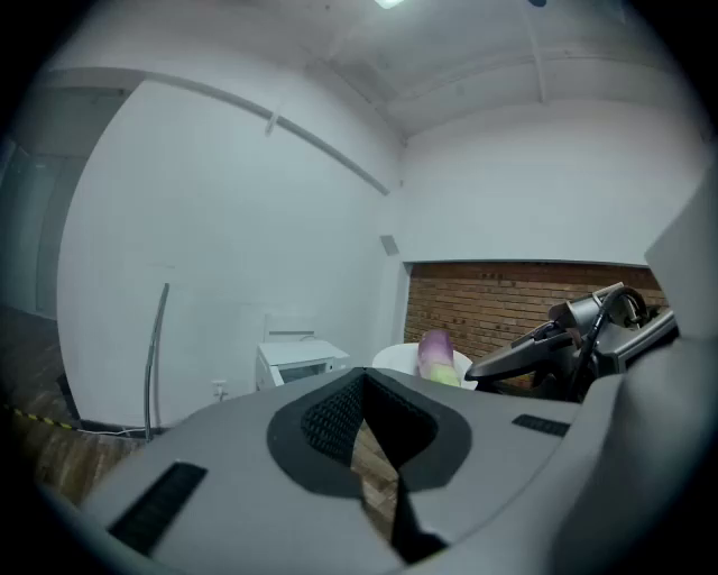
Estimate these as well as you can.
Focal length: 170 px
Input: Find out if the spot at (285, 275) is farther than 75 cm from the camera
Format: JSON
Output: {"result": true}
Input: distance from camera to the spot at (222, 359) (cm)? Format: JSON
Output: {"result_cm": 76}
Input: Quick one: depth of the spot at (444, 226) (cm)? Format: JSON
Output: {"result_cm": 137}
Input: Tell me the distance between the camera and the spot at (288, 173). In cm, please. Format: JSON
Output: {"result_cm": 96}
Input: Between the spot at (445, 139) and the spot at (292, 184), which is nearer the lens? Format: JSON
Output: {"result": "spot at (292, 184)"}
